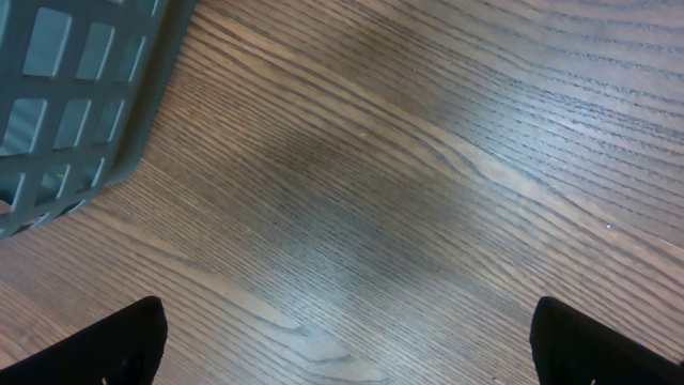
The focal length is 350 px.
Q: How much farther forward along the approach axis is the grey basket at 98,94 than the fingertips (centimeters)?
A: 10 centimeters
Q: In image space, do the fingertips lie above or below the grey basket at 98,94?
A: below
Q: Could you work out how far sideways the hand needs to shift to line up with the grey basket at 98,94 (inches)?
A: left 5 inches
